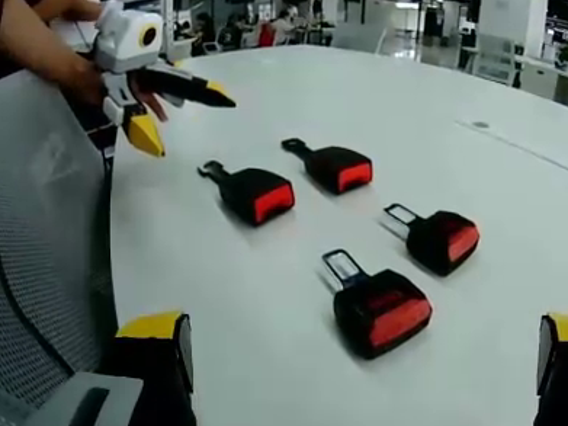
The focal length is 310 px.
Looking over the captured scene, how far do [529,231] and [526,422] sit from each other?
21.6 centimetres

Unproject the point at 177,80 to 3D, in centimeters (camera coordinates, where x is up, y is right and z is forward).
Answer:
(15.1, -13.3, 32.9)

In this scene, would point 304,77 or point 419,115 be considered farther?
point 304,77

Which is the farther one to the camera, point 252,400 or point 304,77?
point 304,77

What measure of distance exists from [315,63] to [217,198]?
94.7 cm

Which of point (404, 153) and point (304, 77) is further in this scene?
point (304, 77)

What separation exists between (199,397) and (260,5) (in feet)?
24.06

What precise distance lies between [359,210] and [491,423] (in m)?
0.23

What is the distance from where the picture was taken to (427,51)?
14.795 ft

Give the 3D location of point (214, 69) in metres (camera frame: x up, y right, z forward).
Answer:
(0.558, -0.301, 1.119)

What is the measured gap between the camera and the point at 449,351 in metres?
0.17

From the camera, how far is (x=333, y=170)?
32.0 centimetres

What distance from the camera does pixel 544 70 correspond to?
242.6 cm

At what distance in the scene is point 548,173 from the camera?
35.4 cm

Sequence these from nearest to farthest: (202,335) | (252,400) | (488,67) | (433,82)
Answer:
(252,400) < (202,335) < (433,82) < (488,67)

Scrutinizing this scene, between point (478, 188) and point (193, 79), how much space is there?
0.38 metres

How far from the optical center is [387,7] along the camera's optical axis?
5.12 metres

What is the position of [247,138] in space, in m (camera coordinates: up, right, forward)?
(0.119, -0.062, 0.495)

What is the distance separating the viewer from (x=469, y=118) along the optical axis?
565 millimetres

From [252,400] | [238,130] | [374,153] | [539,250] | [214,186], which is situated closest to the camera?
[252,400]

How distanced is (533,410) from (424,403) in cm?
7.3

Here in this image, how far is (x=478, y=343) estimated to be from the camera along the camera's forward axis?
0.537 feet

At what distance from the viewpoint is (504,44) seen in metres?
2.46
